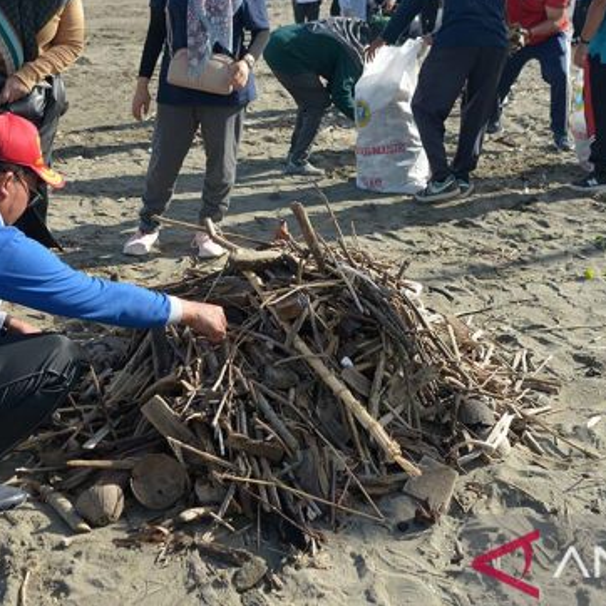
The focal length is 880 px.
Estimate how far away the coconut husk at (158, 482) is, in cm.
303.9
